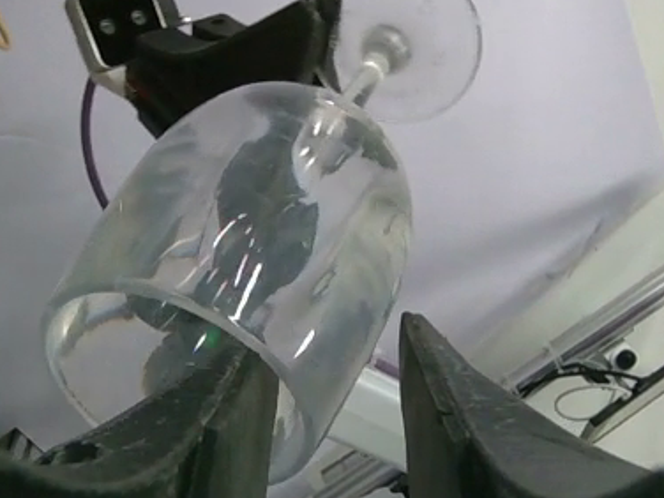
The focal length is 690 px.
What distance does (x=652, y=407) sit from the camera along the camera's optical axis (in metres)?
1.11

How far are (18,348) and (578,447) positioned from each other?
0.72m

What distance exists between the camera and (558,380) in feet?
2.73

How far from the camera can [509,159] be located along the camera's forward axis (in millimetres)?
847

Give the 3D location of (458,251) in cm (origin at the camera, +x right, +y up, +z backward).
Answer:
(15.8, -0.3, -86.5)

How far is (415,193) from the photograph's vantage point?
81.2 centimetres

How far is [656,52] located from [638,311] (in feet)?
1.12

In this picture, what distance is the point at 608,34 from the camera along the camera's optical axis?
83.3 cm

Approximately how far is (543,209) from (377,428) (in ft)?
1.74

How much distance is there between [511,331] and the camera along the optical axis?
3.099 ft

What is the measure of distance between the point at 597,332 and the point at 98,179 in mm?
602

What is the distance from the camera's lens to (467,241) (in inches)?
34.03

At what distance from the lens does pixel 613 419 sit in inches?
29.58

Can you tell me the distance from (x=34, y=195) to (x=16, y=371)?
0.628ft

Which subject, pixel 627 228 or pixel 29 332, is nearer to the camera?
pixel 29 332

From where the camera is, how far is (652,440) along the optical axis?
1.14m

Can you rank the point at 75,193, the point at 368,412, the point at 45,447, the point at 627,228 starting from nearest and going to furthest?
the point at 368,412
the point at 75,193
the point at 45,447
the point at 627,228

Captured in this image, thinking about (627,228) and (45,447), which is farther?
(627,228)

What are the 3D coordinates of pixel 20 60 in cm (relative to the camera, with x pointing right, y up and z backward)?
(-28.3, 17.1, -62.7)

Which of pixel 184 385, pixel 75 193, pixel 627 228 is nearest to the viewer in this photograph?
pixel 184 385

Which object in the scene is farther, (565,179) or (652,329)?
(652,329)

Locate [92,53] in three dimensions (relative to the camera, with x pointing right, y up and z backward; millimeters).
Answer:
(-123, 100, -356)

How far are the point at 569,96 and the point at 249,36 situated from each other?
0.66 meters
